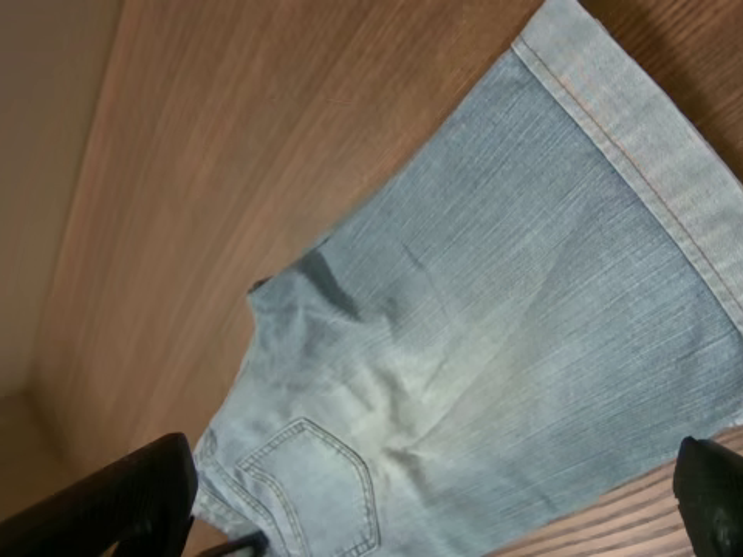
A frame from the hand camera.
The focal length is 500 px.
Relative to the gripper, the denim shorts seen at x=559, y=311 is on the right.
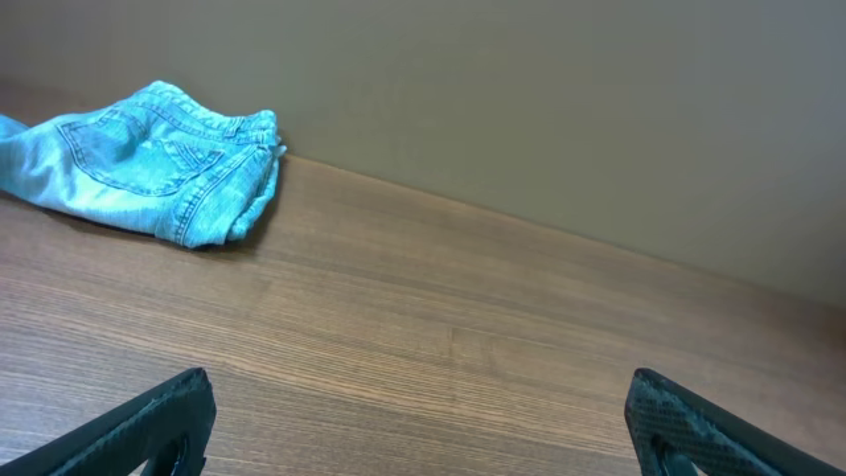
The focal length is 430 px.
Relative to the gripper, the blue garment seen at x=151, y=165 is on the left.
